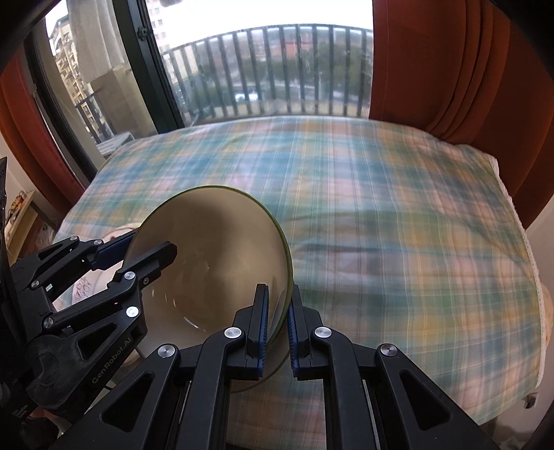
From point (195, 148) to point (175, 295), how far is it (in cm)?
40.2

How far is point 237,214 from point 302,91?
59.9 cm

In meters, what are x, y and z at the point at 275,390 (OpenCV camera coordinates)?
(0.000, 0.158, 0.180)

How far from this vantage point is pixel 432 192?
0.296m

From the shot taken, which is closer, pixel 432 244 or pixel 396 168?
pixel 432 244

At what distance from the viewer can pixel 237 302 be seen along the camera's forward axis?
14.0cm

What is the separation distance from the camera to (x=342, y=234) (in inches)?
10.69

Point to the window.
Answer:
(263,69)

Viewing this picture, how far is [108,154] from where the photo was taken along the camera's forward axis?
118.9cm

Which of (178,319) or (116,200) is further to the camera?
(116,200)

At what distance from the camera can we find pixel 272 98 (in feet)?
1.894

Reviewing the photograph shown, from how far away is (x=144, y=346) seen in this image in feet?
0.377

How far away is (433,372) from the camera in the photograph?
0.157m

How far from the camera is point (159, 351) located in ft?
0.206

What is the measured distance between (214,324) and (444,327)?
259 mm

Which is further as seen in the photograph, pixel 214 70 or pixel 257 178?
pixel 214 70

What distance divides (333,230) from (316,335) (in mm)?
217

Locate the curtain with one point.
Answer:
(450, 62)

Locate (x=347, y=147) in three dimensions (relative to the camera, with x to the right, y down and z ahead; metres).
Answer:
(0.142, -0.177, 0.380)
